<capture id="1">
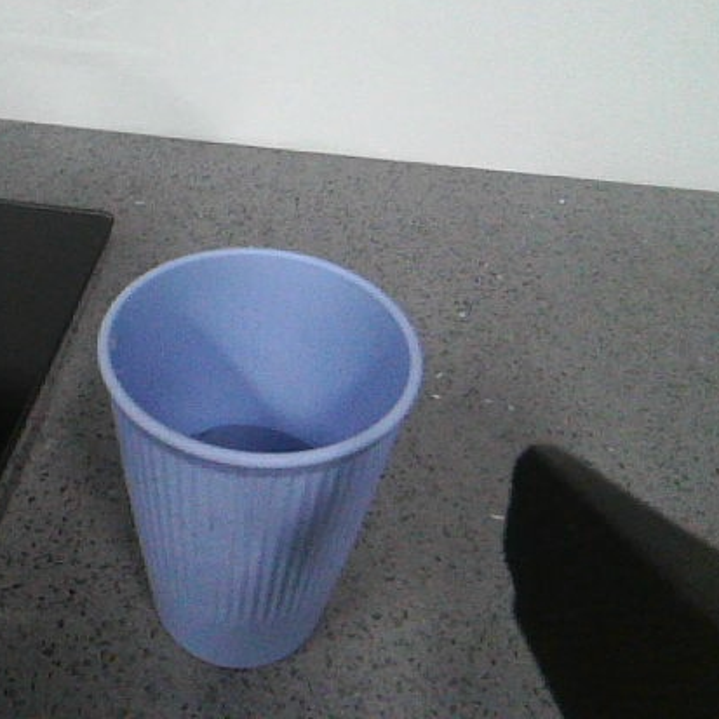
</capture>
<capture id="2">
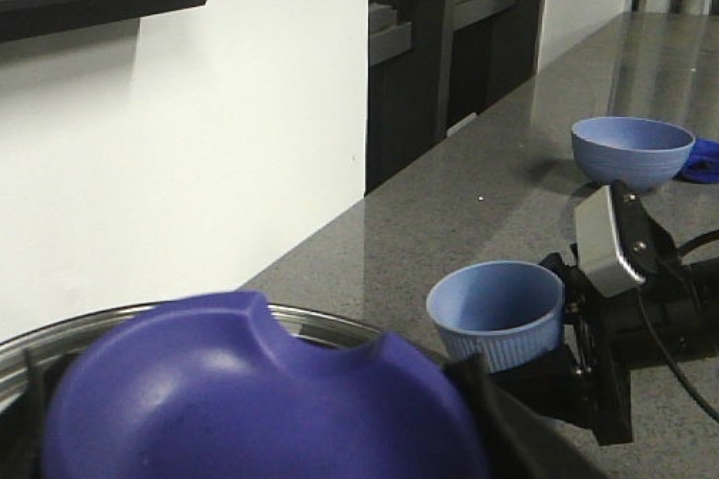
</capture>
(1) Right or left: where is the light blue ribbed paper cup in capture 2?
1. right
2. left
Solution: 1
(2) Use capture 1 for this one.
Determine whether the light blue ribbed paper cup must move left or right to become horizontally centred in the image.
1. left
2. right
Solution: 2
